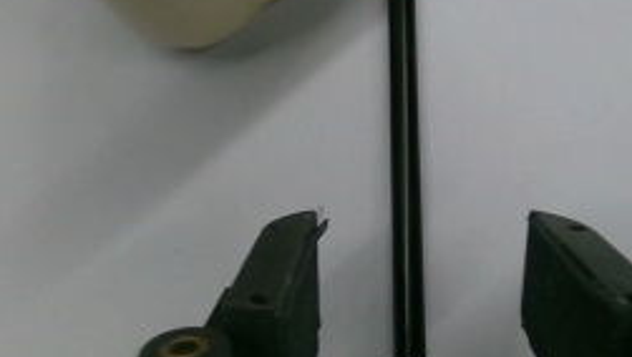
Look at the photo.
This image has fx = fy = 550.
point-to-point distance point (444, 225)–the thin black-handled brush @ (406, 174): 0.6 inches
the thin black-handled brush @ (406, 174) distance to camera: 5.2 inches
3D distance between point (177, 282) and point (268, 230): 2.1 inches
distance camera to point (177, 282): 5.4 inches
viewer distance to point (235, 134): 5.7 inches
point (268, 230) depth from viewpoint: 3.7 inches
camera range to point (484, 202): 5.1 inches
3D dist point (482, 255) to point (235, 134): 2.7 inches
